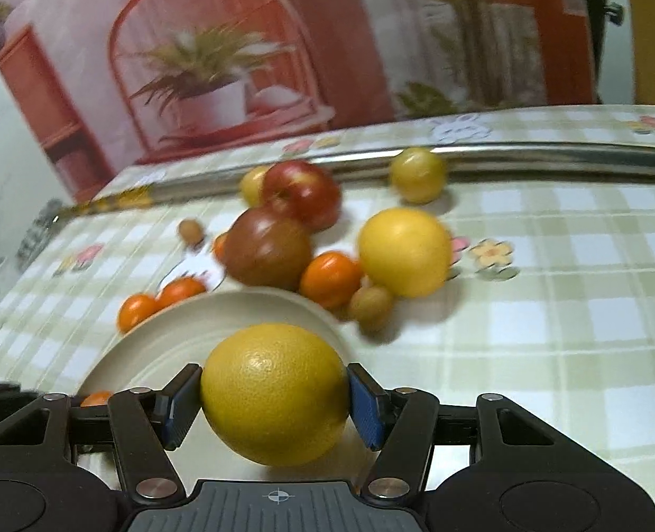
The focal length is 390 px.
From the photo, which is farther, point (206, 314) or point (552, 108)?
point (552, 108)

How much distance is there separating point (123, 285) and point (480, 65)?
2.159ft

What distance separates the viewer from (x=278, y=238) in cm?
26.3

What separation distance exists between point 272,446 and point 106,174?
3.224 feet

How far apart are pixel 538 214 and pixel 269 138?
599 millimetres

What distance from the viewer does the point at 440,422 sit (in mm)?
90

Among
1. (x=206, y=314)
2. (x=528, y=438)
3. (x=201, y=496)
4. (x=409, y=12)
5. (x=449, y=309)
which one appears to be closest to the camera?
(x=201, y=496)

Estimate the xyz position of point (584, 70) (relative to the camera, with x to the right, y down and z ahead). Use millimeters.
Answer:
(491, -361, 555)

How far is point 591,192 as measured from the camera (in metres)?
0.289

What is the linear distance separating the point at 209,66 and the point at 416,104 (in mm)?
398

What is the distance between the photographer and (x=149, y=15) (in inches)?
23.54

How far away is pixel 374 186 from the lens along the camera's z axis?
0.379 m

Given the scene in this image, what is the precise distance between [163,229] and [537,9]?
2.285ft

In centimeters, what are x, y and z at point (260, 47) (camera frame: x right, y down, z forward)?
(-11.0, -40.1, 63.8)

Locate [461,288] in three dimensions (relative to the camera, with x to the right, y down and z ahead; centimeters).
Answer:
(9.1, 1.4, 25.8)

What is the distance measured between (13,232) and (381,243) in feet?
5.249

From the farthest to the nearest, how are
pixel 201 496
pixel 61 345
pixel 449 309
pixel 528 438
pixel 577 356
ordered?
pixel 61 345 → pixel 449 309 → pixel 577 356 → pixel 528 438 → pixel 201 496

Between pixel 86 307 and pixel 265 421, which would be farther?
pixel 86 307

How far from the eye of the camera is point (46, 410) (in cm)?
6.9

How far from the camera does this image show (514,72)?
595mm

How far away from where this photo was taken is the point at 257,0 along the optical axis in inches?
22.58

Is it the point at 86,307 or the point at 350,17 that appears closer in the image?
the point at 86,307

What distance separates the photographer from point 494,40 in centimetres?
56.3
